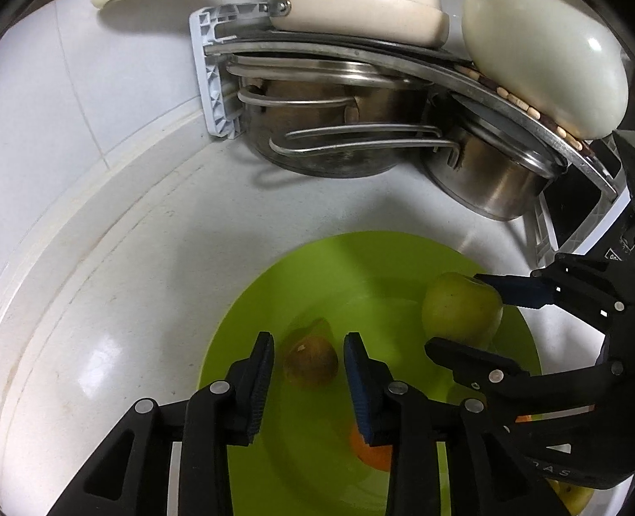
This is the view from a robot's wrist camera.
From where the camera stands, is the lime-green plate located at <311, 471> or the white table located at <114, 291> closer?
the lime-green plate
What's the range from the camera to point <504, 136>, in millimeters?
159 millimeters
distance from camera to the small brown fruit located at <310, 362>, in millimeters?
108 millimeters
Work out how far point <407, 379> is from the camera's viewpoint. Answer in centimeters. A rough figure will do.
14 centimeters
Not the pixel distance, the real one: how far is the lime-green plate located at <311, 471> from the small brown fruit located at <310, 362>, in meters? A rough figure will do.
0.07 meters
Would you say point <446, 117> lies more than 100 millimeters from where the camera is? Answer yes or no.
yes
